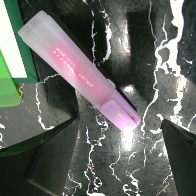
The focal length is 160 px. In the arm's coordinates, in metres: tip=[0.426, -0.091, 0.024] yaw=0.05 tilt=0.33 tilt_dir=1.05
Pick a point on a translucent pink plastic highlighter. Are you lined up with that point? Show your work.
Translucent pink plastic highlighter: at (78, 77)
Spot straight below the gripper: (120, 120)
Error right in the picture ≈ -0.031 m
Error up in the picture ≈ 0.049 m
Picture right, in the arm's axes = (cos(yaw), sin(yaw)) = (cos(0.05), sin(0.05)) = (0.999, 0.050)
Picture up, in the arm's axes = (-sin(yaw), cos(yaw)) = (-0.050, 0.999)
Move = error right * picture right + error up * picture up = -0.031 * (0.999, 0.050) + 0.049 * (-0.050, 0.999) = (-0.033, 0.047) m
Goal = tip + move = (0.426, -0.091) + (-0.033, 0.047) = (0.393, -0.044) m
Distance to move = sqrt((-0.033)^2 + 0.047^2) = 0.057 m
Lined up (within 0.02 m)? 0.057 >= 0.02, so no
